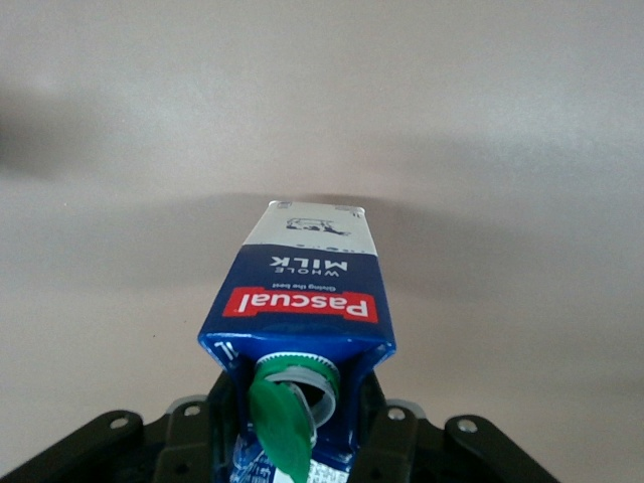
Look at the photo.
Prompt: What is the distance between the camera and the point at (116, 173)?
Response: 369 mm.

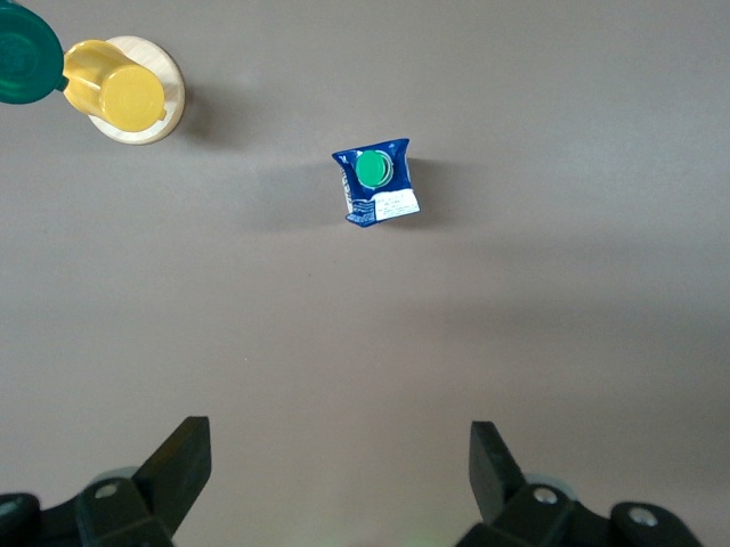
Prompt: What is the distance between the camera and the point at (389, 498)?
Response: 625 mm.

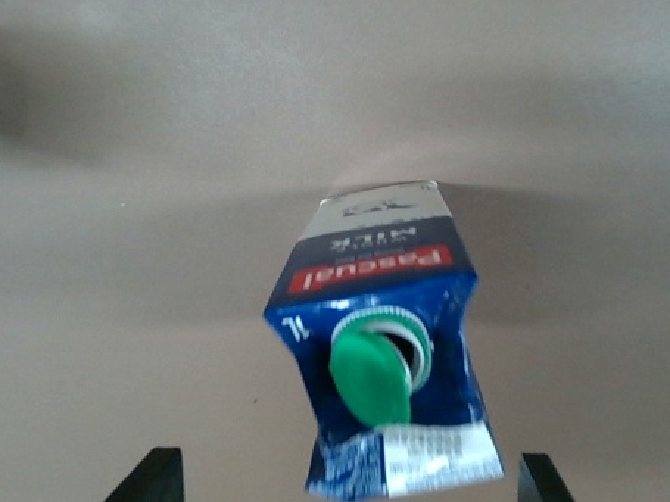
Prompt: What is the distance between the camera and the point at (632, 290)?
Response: 358 mm.

